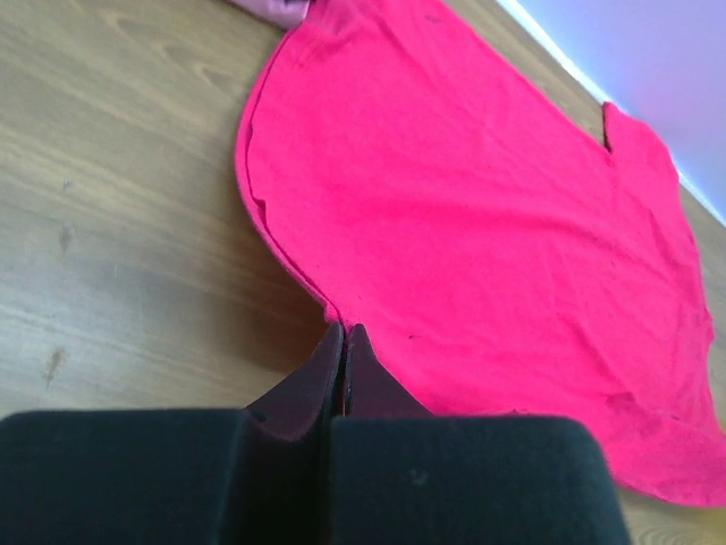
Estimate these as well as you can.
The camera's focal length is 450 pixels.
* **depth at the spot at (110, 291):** 8.4 inches
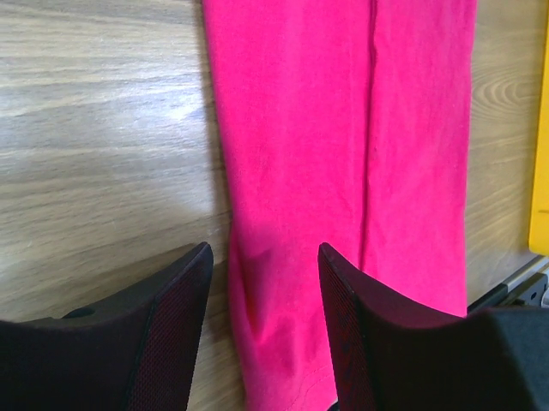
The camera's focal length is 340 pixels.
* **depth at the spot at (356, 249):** 8.0 inches
